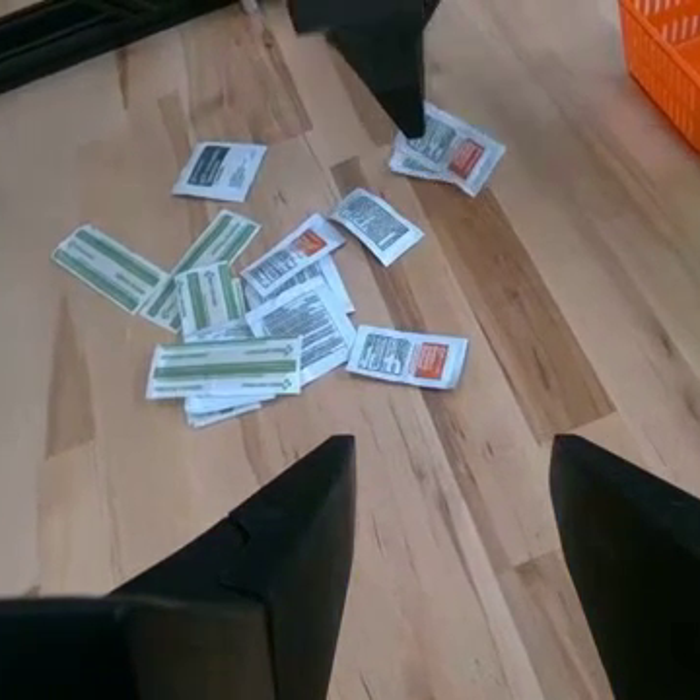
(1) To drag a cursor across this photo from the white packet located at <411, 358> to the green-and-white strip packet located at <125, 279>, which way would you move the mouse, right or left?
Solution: Left.
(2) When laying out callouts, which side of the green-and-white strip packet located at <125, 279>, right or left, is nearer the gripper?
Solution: Right.
